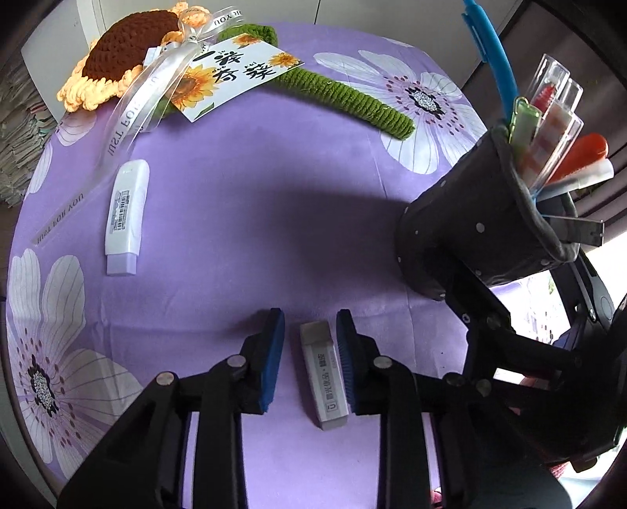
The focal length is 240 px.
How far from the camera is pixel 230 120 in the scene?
0.161 m

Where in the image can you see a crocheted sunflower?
(122, 59)

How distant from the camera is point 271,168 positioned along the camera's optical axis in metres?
0.153

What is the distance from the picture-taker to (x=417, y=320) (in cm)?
13.9

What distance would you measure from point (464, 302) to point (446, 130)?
0.213 meters

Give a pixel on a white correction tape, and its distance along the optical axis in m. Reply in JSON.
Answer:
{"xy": [124, 217], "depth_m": 0.110}

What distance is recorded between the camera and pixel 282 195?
148mm

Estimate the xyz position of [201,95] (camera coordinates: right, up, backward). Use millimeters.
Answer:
(-83, 117, -133)

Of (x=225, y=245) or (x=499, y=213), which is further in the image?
(x=225, y=245)

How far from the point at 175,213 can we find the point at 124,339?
0.282 ft

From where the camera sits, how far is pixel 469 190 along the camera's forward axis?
0.263ft

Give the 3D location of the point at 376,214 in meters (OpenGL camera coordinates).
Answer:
(0.041, 0.028, -0.156)

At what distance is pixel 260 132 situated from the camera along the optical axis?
16.1 centimetres

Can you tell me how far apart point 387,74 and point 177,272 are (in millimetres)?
303

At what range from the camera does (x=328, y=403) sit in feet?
0.355

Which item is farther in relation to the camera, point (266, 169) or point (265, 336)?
point (266, 169)

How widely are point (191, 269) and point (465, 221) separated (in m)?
0.141

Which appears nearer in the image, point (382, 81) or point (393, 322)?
point (393, 322)

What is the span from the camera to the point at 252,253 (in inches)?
5.27

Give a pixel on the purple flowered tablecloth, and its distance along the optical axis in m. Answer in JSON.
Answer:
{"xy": [243, 219], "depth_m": 0.139}
